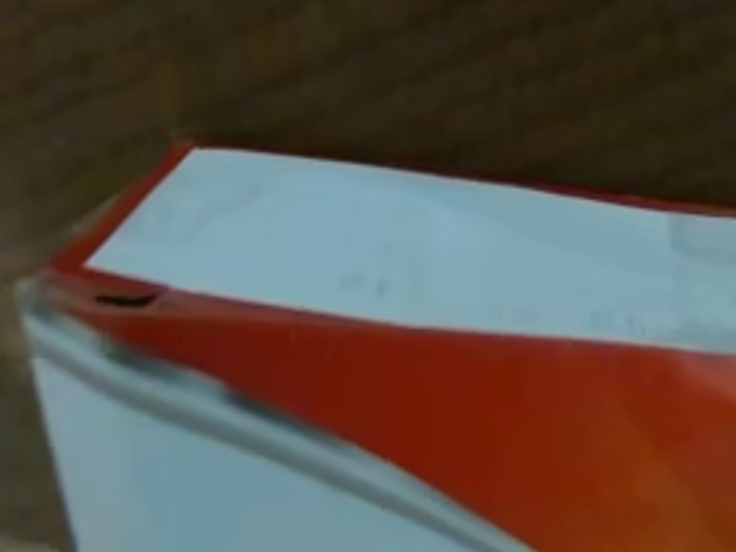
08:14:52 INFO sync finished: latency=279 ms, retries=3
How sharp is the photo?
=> Rather blurry and soft
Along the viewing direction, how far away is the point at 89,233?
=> 7.2 cm from the camera.
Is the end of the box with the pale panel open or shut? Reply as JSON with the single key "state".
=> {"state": "shut"}
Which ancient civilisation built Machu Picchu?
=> Machu Picchu was built by the Inca.
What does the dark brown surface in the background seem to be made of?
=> Wood, or something wood-like
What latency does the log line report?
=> 279 ms
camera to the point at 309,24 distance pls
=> Maybe 8.5 cm.
